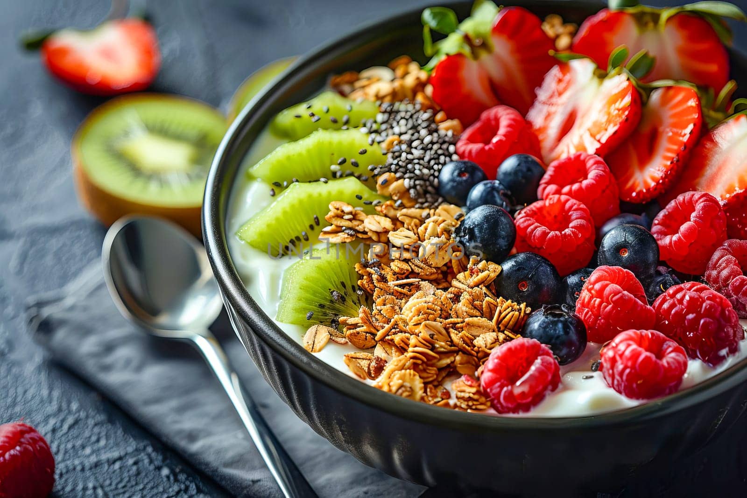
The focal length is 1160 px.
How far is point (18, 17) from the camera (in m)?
0.415
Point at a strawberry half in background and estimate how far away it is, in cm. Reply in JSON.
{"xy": [102, 56], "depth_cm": 39.1}
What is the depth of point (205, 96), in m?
0.391
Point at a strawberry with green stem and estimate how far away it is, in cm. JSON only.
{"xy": [588, 104], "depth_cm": 28.9}
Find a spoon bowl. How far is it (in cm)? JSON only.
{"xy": [160, 275], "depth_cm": 32.2}
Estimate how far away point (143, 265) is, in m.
0.322
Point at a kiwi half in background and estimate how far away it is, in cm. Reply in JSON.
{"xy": [146, 157], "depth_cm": 36.1}
